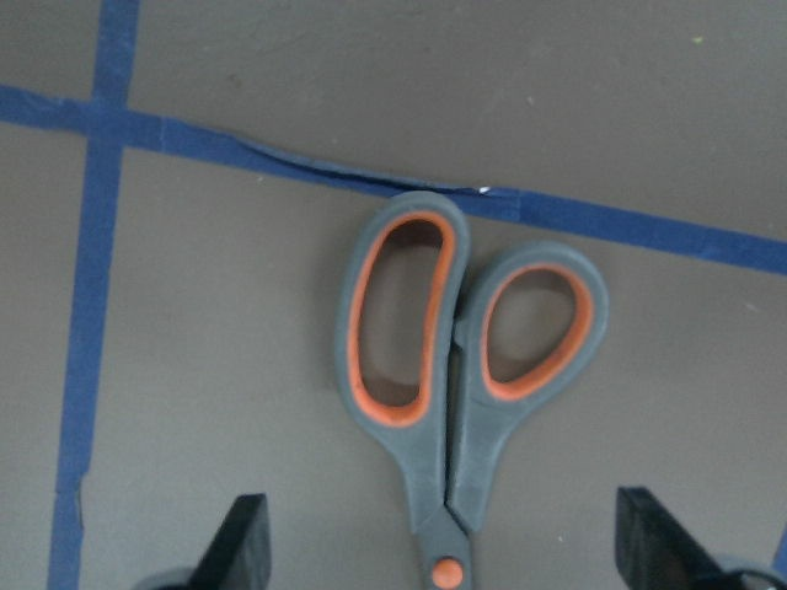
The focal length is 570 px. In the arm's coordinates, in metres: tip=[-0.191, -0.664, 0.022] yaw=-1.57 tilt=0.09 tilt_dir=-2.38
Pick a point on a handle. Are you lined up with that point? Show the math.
Handle: pixel (411, 430)
Spot straight below the gripper: (430, 468)
Gap right in the picture ≈ -0.005 m
Gap up in the picture ≈ 0.013 m
Picture right, in the arm's axes = (cos(yaw), sin(yaw)) = (cos(-1.57), sin(-1.57)) = (0.001, -1.000)
Picture up, in the arm's axes = (-sin(yaw), cos(yaw)) = (1.000, 0.001)
Move = gap right · picture right + gap up · picture up = -0.005 · (0.001, -1.000) + 0.013 · (1.000, 0.001) = (0.013, 0.005) m
Target = tip + move = (-0.191, -0.664) + (0.013, 0.005) = (-0.178, -0.659) m
Length of the move = √(0.013² + 0.005²) = 0.014 m
Lined up (within 0.02 m)? 0.014 < 0.02, so yes
